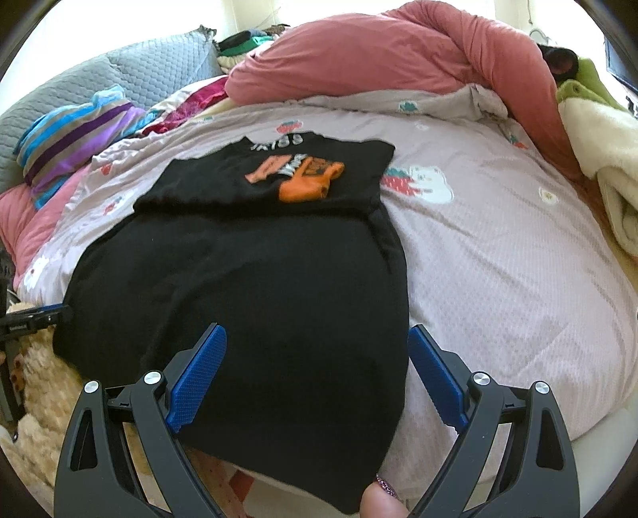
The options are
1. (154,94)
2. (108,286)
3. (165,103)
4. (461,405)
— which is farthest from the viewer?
(154,94)

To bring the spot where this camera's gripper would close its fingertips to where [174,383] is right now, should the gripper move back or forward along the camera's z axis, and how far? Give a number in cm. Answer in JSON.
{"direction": "back", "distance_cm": 6.2}

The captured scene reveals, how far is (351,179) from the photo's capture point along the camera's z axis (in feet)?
0.899

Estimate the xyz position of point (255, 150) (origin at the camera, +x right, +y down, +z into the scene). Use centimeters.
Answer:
(-11.0, -19.6, 39.2)

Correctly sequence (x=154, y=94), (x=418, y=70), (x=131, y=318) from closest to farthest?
(x=131, y=318)
(x=418, y=70)
(x=154, y=94)

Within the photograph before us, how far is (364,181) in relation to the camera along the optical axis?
0.866 ft

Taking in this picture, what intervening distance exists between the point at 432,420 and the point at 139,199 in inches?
17.70

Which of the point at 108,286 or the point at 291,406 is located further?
the point at 108,286

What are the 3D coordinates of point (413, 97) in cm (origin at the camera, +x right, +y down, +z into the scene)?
(20.4, -34.6, 40.3)

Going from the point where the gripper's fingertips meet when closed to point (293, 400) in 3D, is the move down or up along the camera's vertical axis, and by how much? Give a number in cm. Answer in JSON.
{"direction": "down", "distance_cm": 4.9}

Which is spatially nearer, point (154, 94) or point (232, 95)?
point (232, 95)

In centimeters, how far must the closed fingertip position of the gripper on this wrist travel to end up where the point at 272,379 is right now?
5.1

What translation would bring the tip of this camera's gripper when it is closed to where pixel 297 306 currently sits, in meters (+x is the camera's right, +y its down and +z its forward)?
(-0.015, -0.005, 0.042)

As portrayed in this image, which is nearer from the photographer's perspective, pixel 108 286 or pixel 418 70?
pixel 108 286

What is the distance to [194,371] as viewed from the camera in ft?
0.260

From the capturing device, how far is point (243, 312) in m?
0.171

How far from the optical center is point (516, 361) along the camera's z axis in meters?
0.120

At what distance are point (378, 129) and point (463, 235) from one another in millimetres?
296

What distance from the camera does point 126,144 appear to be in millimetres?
552

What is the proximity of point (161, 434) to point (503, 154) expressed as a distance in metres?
0.507

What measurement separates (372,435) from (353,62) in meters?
0.631

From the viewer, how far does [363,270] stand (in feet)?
0.611

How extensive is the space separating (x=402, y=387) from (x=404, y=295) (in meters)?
0.064

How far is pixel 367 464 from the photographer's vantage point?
105 mm

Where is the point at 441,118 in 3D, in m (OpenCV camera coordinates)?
(0.271, -0.314, 0.418)

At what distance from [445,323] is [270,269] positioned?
14.0 centimetres

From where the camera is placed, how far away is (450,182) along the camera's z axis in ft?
0.884
